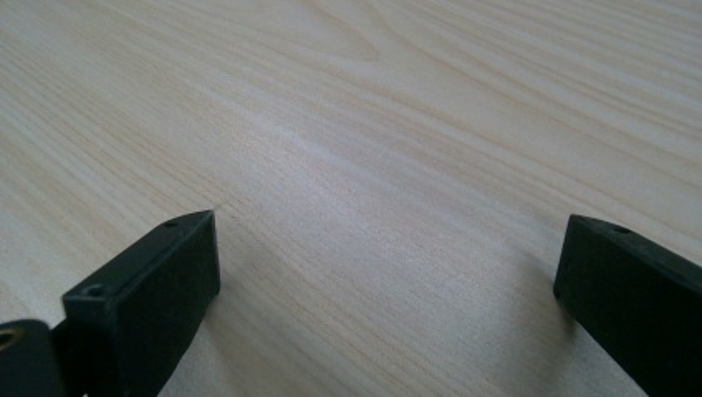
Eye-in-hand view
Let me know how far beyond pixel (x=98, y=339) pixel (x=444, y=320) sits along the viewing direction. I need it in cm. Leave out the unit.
4.5

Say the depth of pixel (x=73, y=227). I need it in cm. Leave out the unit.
10.7

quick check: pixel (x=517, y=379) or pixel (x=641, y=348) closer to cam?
pixel (x=641, y=348)

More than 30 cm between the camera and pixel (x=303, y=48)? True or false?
False.

